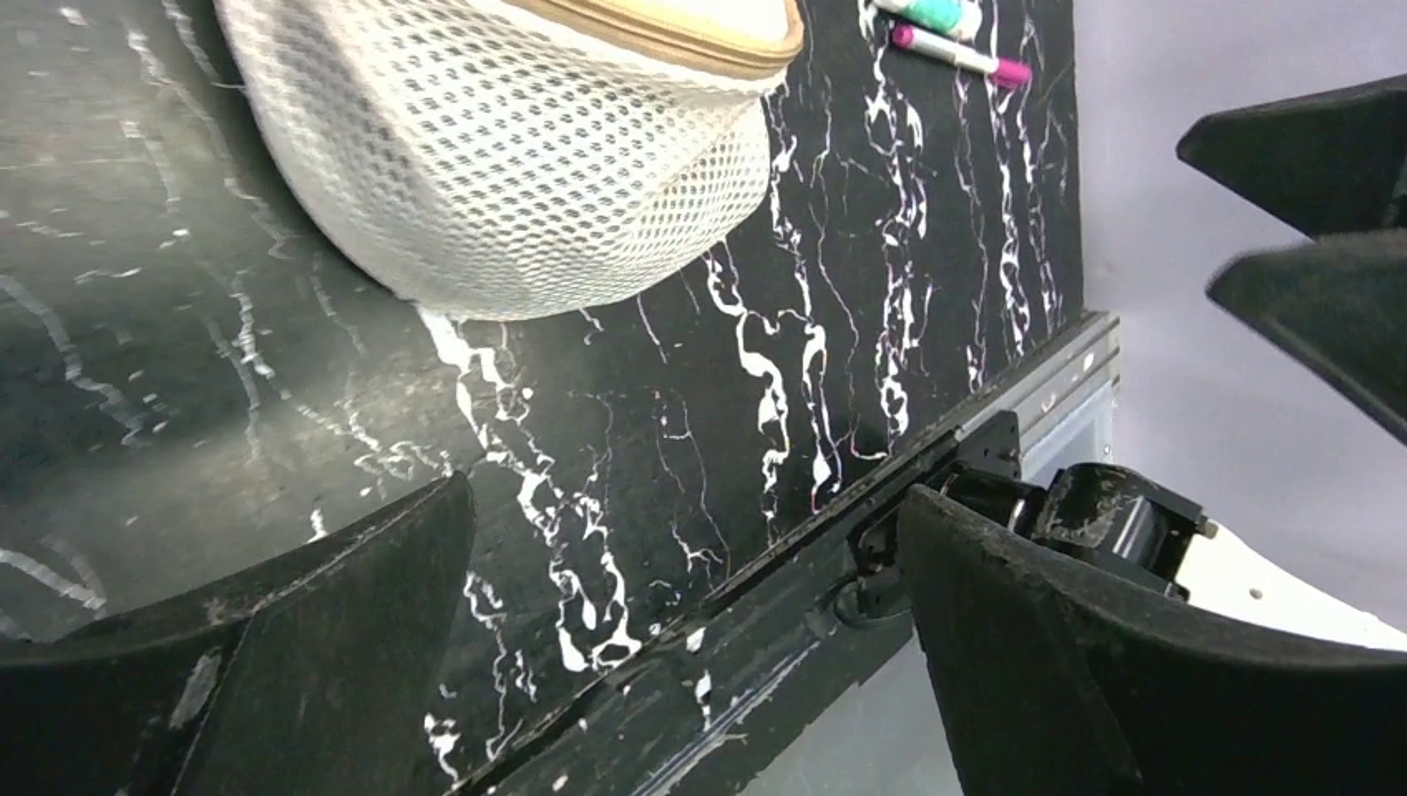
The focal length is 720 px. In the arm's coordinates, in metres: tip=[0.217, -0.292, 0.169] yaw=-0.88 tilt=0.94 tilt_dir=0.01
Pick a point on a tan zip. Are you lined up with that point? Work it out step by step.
Tan zip: pixel (671, 37)
Going straight down, the gripper lands at: (415, 394)
Offset right in the image: about 0.018 m
Offset up in the image: about 0.098 m
Image right, in the arm's axes = (cos(yaw), sin(yaw)) = (cos(-0.88), sin(-0.88)) = (0.637, -0.771)
Image up, in the arm's axes = (-sin(yaw), cos(yaw)) = (0.771, 0.637)
Move = offset right * image right + offset up * image up = 0.018 * (0.637, -0.771) + 0.098 * (0.771, 0.637) = (0.087, 0.049) m
Target = tip + move = (0.217, -0.292) + (0.087, 0.049) = (0.304, -0.243) m
Length of the move = sqrt(0.087^2 + 0.049^2) = 0.100 m
Lined up (within 0.02 m)? 0.100 >= 0.02, so no
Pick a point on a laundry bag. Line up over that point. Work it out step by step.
Laundry bag: pixel (520, 145)
Going straight down, the gripper lands at: (415, 394)
Offset right in the image: about -0.008 m, ignoring height (the point only appears right of the landing spot because of the viewpoint)
Offset up in the image: about 0.075 m
Image right, in the arm's axes = (cos(yaw), sin(yaw)) = (cos(-0.88), sin(-0.88)) = (0.637, -0.771)
Image up, in the arm's axes = (-sin(yaw), cos(yaw)) = (0.771, 0.637)
Move = offset right * image right + offset up * image up = -0.008 * (0.637, -0.771) + 0.075 * (0.771, 0.637) = (0.053, 0.054) m
Target = tip + move = (0.217, -0.292) + (0.053, 0.054) = (0.270, -0.238) m
Length of the move = sqrt(0.053^2 + 0.054^2) = 0.076 m
Lined up already (within 0.02 m)? 0.076 >= 0.02, so no
